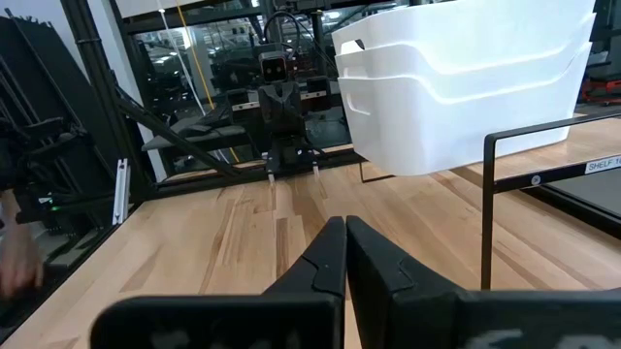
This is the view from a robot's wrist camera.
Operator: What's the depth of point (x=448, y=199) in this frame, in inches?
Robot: roughly 21.0 inches
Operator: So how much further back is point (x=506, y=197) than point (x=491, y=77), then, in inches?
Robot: roughly 10.6 inches
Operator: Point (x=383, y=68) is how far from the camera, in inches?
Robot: roughly 9.3 inches
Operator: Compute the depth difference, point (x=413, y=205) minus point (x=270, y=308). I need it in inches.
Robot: roughly 19.6 inches
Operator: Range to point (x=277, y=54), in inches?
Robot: roughly 22.4 inches
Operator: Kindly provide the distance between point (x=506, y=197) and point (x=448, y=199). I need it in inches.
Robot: roughly 3.5 inches
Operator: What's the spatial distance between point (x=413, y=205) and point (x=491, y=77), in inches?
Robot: roughly 12.6 inches
